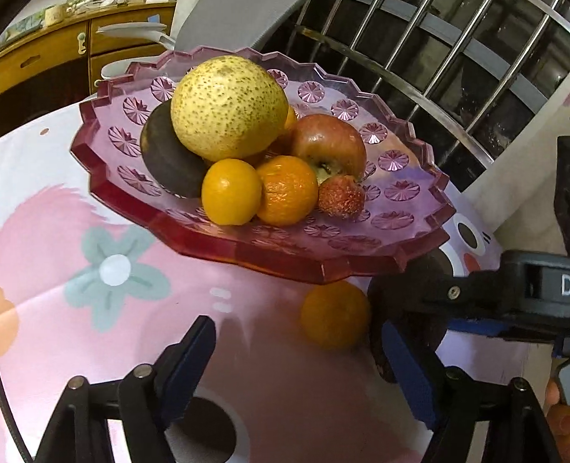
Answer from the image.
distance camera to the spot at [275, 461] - 9.2 cm
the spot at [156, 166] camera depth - 13.0 cm
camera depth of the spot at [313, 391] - 12.2 cm
